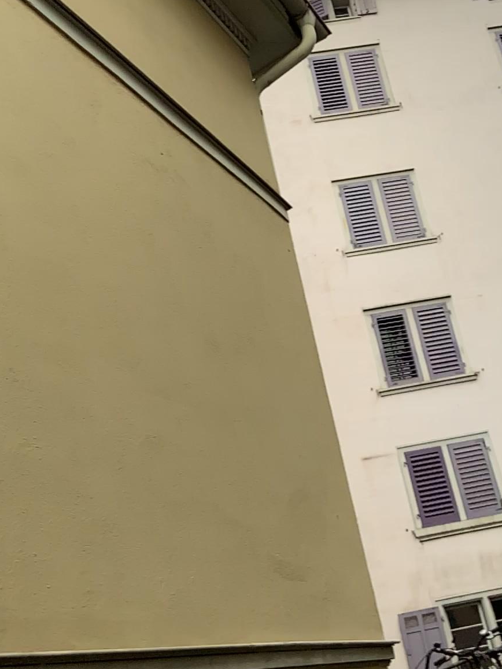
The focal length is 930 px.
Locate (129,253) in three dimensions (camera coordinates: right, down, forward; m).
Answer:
(-0.54, -0.36, 4.21)

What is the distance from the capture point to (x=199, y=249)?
195 inches

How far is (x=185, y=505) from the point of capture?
12.8 feet

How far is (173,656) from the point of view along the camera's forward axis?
131 inches

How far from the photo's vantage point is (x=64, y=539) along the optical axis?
3.13 metres

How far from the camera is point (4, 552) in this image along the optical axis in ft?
9.38

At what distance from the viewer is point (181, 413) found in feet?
13.5

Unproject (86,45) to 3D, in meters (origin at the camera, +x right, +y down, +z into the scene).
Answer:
(-0.79, -1.40, 4.57)

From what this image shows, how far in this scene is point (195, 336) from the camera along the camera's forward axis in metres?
4.50

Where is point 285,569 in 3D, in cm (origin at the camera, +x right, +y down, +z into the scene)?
(17, 116, 454)

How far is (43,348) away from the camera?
3404 millimetres

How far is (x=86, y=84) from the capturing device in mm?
4429

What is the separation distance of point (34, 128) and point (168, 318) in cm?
103
